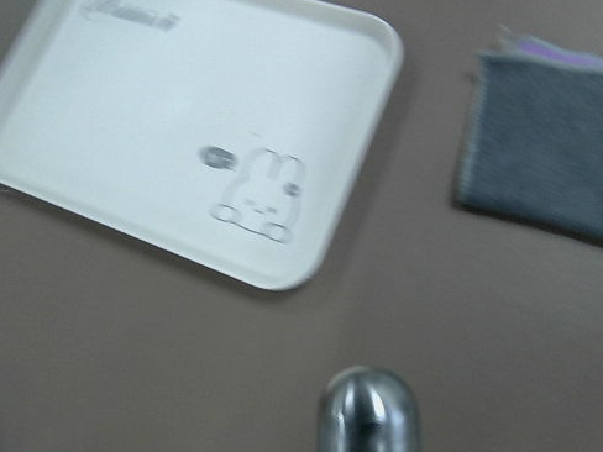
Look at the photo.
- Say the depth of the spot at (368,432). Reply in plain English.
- I'd estimate 4.7 in.
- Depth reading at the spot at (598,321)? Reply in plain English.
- 13.6 in or so.
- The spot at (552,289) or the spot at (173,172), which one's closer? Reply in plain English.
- The spot at (552,289) is in front.
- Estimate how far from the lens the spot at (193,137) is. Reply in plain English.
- About 17.4 in.
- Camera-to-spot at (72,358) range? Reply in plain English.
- It's about 15.9 in away.
